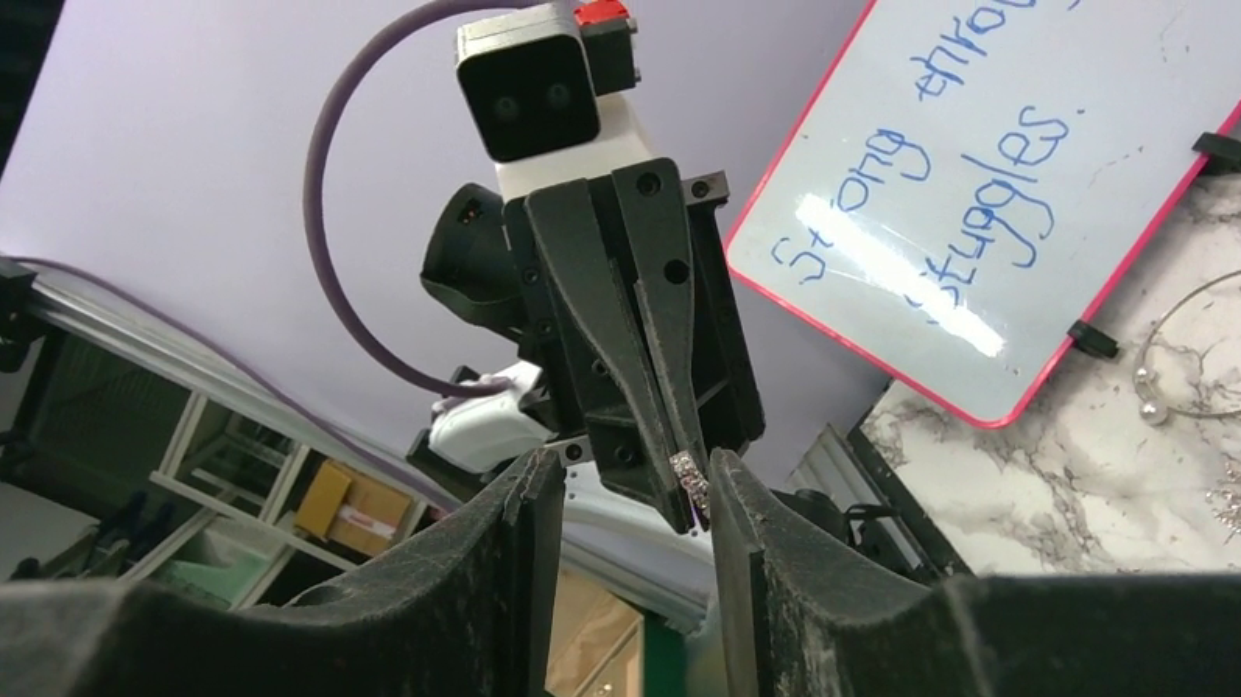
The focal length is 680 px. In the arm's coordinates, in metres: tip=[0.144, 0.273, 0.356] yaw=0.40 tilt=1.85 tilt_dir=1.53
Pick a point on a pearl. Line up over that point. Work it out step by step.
Pearl: pixel (1151, 411)
Going straight down, the gripper lands: below the picture
Gap right in the picture: about 0.092 m
Gap up in the picture: about 0.271 m
Picture right, in the arm's axes = (cos(yaw), sin(yaw)) = (cos(0.40), sin(0.40)) = (0.921, 0.389)
Picture up, in the arm's axes = (-sin(yaw), cos(yaw)) = (-0.389, 0.921)
Move = gap right * picture right + gap up * picture up = 0.092 * (0.921, 0.389) + 0.271 * (-0.389, 0.921) = (-0.021, 0.285) m
New position = tip + move = (0.144, 0.273) + (-0.021, 0.285) = (0.123, 0.558) m
Length of the move = sqrt((-0.021)^2 + 0.285^2) = 0.286 m
Already lined up (within 0.02 m)? 0.286 >= 0.02, so no
